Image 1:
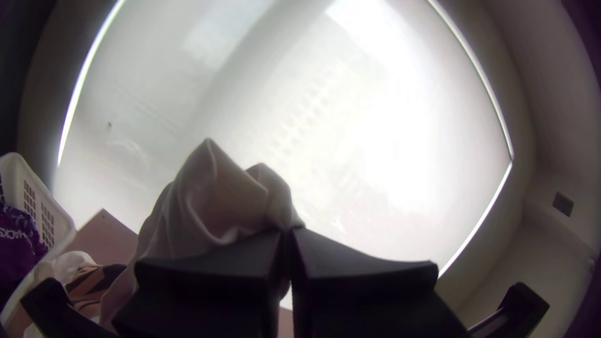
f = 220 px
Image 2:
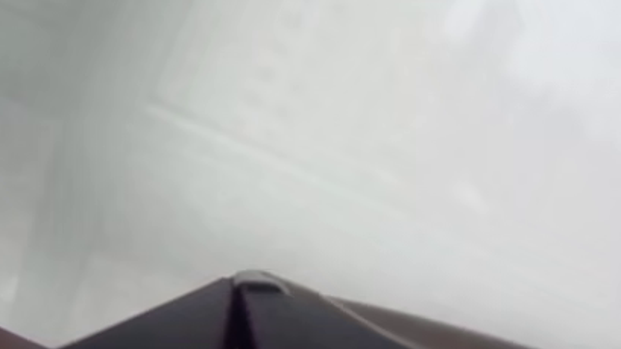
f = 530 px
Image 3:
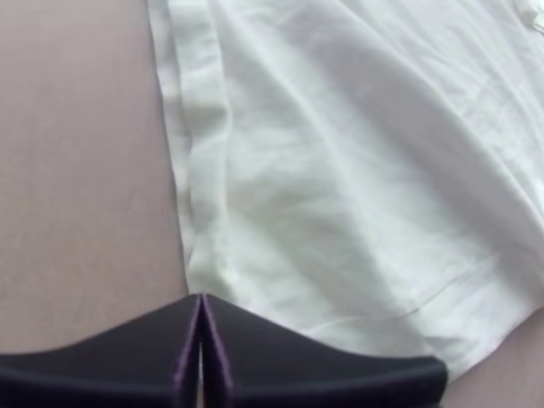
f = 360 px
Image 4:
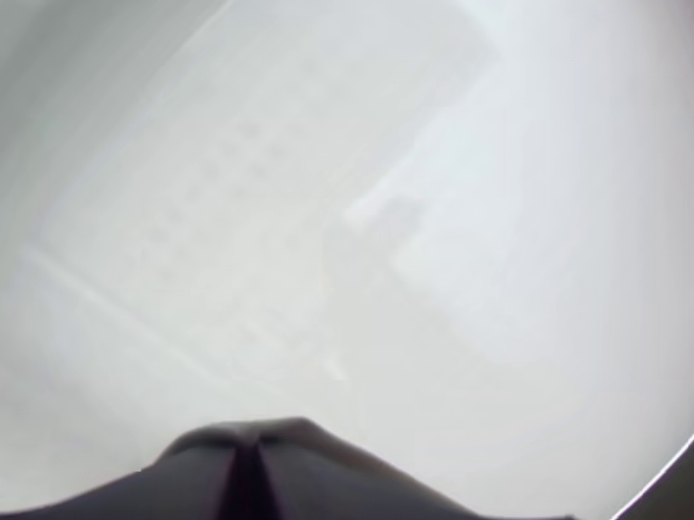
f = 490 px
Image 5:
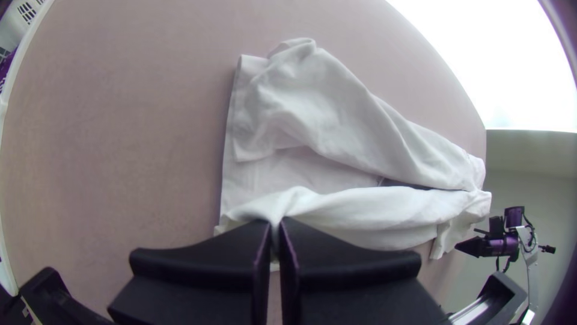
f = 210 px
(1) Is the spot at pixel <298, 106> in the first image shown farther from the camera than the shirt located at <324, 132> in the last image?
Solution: yes
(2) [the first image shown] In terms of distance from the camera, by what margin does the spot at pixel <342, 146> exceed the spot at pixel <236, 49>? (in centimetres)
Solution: 11.7 cm
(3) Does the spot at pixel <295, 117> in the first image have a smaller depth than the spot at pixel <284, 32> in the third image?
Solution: no
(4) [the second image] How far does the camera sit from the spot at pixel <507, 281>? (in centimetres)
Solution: 64.1 cm
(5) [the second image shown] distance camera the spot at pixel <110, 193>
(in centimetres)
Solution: 51.9 cm
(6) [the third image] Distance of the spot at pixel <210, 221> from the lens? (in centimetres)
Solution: 13.4 cm
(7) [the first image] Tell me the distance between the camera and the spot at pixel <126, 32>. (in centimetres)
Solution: 43.1 cm
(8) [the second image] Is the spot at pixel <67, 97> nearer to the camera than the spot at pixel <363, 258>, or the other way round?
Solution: the spot at pixel <67, 97>
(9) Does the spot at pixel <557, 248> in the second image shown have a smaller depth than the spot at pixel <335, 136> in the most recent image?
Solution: no
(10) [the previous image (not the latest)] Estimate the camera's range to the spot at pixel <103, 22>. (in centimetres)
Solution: 35.5 cm
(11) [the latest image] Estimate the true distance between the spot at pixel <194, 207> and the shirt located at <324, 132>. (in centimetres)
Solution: 13.2 cm
